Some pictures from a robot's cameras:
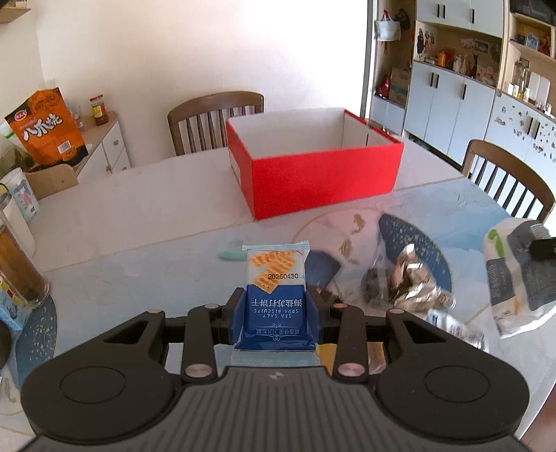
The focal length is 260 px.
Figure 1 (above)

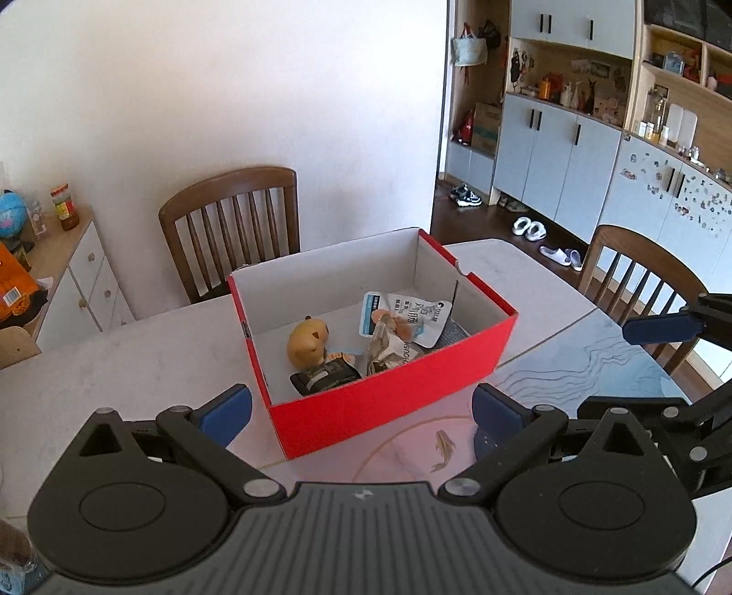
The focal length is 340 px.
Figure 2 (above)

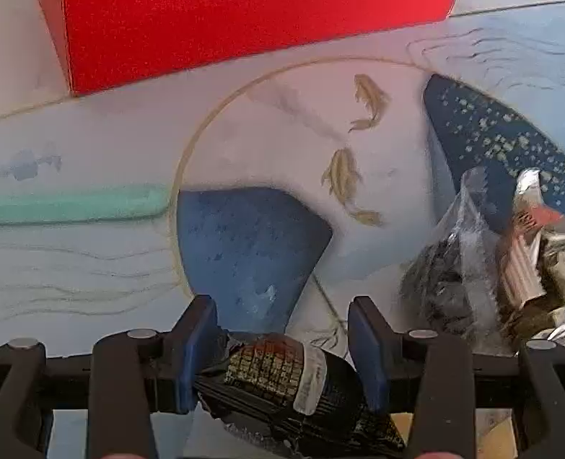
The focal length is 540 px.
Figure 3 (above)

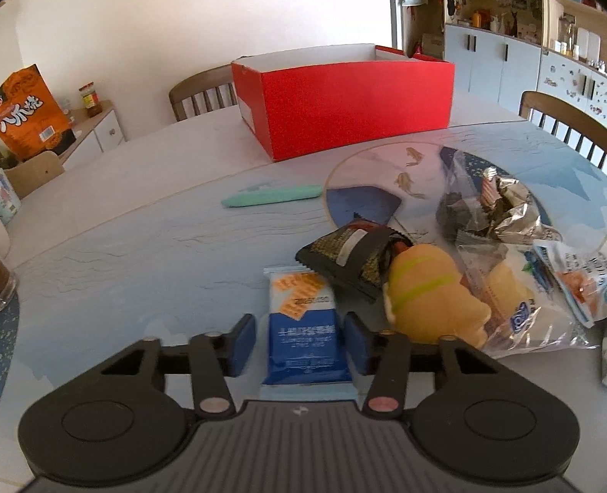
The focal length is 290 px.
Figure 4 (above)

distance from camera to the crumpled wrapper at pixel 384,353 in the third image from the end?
0.373 metres
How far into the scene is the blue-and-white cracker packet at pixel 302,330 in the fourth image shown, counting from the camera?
0.152 metres
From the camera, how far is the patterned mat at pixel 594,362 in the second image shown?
0.428 metres
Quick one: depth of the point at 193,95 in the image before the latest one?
0.282 metres
